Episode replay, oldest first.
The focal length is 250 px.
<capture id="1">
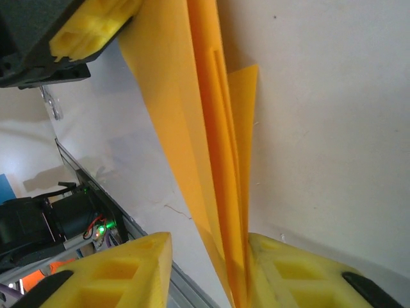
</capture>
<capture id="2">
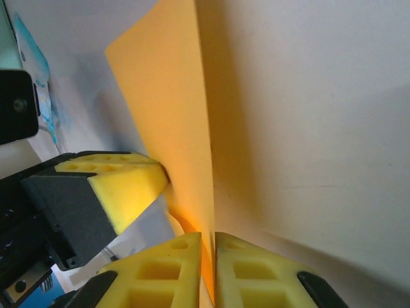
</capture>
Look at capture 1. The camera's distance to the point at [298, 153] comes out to 8.4 cm.
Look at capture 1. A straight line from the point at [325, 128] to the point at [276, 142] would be 1.9 cm long.
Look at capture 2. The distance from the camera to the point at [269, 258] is 7.1 cm.
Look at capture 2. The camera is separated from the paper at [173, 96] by 10.6 cm.
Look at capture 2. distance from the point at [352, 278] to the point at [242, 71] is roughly 7.1 cm
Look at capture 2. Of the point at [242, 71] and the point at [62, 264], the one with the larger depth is the point at [62, 264].
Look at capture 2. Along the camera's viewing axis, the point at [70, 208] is 13.4 cm out.
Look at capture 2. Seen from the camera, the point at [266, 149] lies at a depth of 8.2 cm.
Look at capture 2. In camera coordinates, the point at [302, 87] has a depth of 6.4 cm.
